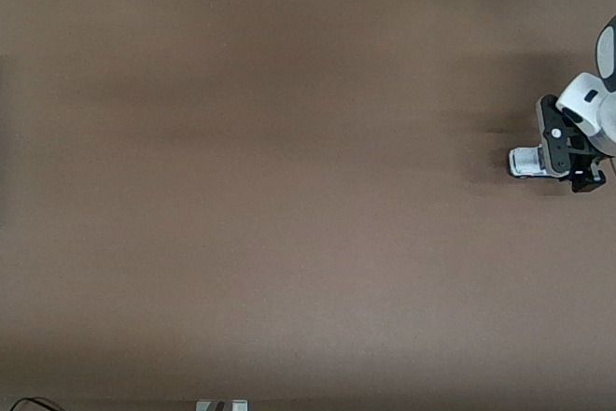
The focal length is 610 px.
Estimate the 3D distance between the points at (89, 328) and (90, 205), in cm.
20.7
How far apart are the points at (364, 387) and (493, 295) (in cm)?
26.6
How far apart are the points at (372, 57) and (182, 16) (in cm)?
37.5
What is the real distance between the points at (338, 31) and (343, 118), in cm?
18.0
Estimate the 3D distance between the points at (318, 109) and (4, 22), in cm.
63.1
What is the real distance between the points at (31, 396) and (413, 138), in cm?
78.0
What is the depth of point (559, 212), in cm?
106.4
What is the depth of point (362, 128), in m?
1.111
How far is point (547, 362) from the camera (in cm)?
98.5
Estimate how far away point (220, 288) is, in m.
1.025
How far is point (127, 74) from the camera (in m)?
1.145
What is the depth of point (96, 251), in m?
1.038
